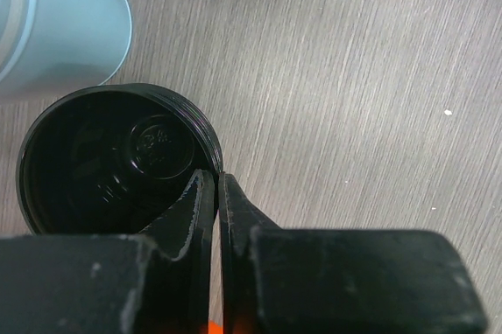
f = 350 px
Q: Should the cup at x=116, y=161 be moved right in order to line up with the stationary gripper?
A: Yes
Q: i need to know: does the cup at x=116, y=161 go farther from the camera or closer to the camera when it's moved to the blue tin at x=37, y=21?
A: Closer
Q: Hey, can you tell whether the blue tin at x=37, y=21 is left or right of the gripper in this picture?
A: Left
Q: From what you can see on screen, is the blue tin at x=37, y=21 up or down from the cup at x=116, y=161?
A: Up
